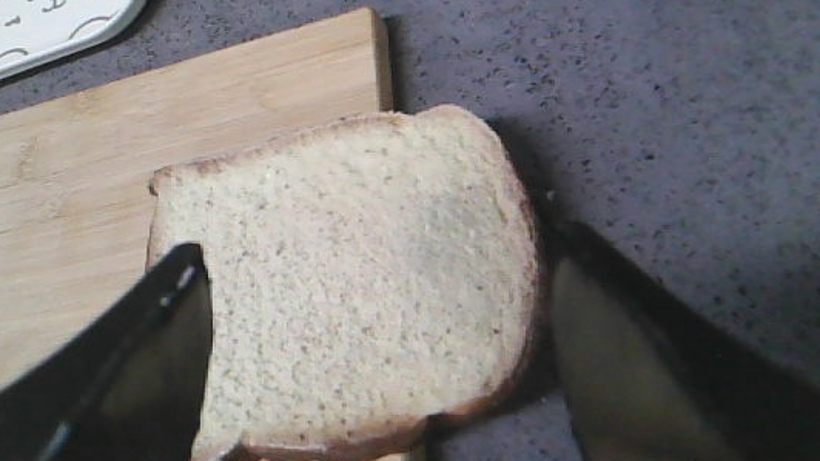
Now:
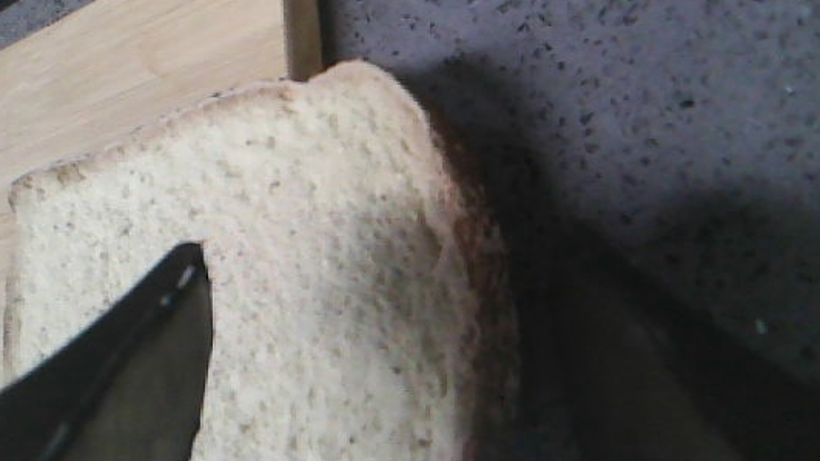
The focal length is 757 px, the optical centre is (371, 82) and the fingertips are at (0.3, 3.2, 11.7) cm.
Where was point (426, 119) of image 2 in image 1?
[500, 142]
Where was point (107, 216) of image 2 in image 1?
[245, 196]
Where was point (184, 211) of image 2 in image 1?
[314, 193]
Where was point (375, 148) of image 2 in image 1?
[463, 158]
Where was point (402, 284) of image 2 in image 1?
[482, 239]
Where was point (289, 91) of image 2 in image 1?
[399, 120]
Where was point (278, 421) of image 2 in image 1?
[391, 323]
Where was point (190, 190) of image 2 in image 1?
[319, 180]
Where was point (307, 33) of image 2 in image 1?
[386, 93]
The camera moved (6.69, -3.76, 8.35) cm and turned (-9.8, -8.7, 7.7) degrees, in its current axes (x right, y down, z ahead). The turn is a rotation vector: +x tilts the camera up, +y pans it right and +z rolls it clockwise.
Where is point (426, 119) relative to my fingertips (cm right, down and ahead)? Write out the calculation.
Match in image 1: (500, 142)
Lens distortion: small
Corrected for the turn = (500, 142) rotated by (9.8, 8.7, -7.7) degrees = (621, -14)
Parallax in x = 621 - 426 = 195 px
Pixels from centre = 621 - 371 = 250 px
Depth = (focal length * move right - pixels from centre * move ahead) / parallax = (757 * 6.69 - 250 * 8.35) / 195 = (5064.33 - 2087.5) / 195 = 2976.83 / 195 = 15.3 cm
Right of the camera = (x - centre x) * depth / focal length = (426 - 371) * 15.3 / 757 = 1.1 cm
Down from the camera = (y - centre y) * depth / focal length = (119 - 82) * 15.3 / 757 = 0.7 cm
Offset = (right, down, depth) - fingertips = (1.1, 0.7, 15.3) - (0.3, 3.2, 11.7) = (0.8, -2.5, 3.6) cm
Between the fingers? no
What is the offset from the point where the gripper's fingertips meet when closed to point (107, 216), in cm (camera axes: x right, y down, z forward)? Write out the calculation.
Match in image 1: (245, 196)
Lens distortion: small
Corrected for the turn = (245, 196) rotated by (9.8, 8.7, -7.7) degrees = (369, 73)
Parallax in x = 369 - 107 = 262 px
Pixels from centre = 369 - 371 = -2 px
Depth = (focal length * move right - pixels from centre * move ahead) / parallax = (757 * 6.69 - (-2) * 8.35) / 262 = (5064.33 - (-16.7)) / 262 = 5081.03 / 262 = 19.4 cm
Right of the camera = (x - centre x) * depth / focal length = (107 - 371) * 19.4 / 757 = -6.8 cm
Down from the camera = (y - centre y) * depth / focal length = (216 - 82) * 19.4 / 757 = 3.4 cm
Offset = (right, down, depth) - fingertips = (-6.8, 3.4, 19.4) - (0.3, 3.2, 11.7) = (-7.1, 0.2, 7.7) cm
Between the fingers? no
